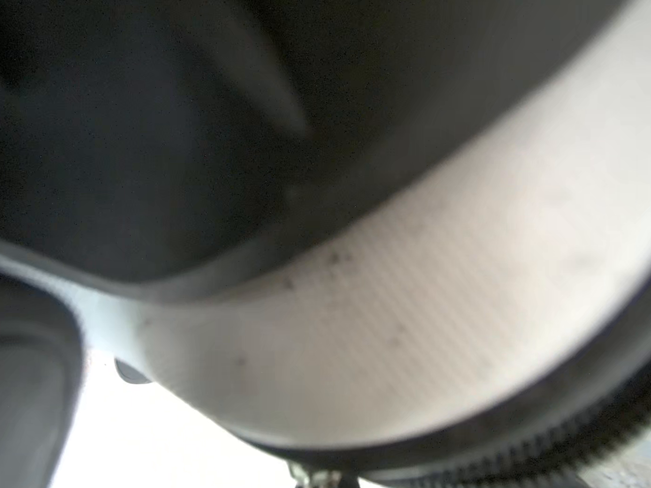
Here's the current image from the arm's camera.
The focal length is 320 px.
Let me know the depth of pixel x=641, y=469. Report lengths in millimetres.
I'd estimate 108 millimetres.

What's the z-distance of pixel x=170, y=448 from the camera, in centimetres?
Around 23.2 centimetres.

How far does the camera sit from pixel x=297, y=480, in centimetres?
About 6.8 centimetres.

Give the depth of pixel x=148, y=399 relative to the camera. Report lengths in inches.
10.6 inches, roughly.

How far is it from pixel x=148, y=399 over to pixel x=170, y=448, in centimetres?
~5.7 centimetres

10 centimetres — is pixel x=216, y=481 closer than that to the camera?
no

